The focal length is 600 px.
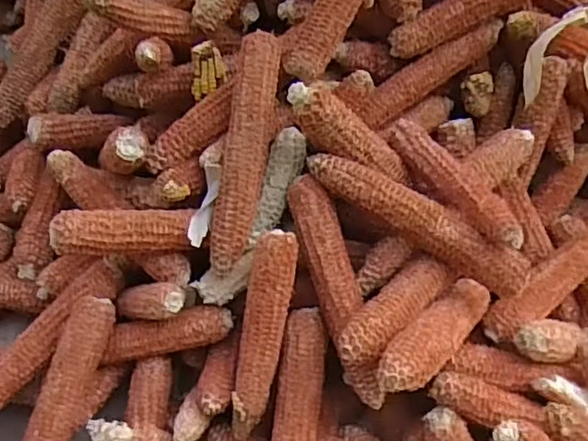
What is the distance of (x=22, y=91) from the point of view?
1.915 ft

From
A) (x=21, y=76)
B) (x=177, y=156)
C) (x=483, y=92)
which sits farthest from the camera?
(x=21, y=76)

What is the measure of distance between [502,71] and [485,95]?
0.034 meters

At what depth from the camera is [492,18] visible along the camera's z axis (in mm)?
510

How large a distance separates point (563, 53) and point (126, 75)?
1.270 feet

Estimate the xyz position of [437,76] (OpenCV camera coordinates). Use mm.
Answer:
(120, -120, 506)

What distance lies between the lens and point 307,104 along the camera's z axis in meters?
0.426

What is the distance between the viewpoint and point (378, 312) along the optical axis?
40.4 cm

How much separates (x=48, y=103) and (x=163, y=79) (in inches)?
5.52

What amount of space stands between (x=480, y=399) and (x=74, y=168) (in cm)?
35.2

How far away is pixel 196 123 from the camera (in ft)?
1.525

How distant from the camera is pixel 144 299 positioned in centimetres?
44.1

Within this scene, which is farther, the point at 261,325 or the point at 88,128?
the point at 88,128

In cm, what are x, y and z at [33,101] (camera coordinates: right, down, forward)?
(-25.4, -11.6, 57.4)

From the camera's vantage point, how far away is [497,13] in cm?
50.8

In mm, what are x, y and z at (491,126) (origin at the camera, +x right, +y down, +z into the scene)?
(172, -83, 532)

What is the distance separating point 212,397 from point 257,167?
0.170m

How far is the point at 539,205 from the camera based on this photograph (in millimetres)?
551

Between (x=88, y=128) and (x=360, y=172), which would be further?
(x=88, y=128)

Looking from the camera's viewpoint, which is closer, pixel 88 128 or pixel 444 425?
pixel 444 425

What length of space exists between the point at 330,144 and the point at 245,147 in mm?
62

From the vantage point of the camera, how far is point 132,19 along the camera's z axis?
47.5 cm

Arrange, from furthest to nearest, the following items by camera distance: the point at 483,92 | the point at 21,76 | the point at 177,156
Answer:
1. the point at 21,76
2. the point at 483,92
3. the point at 177,156
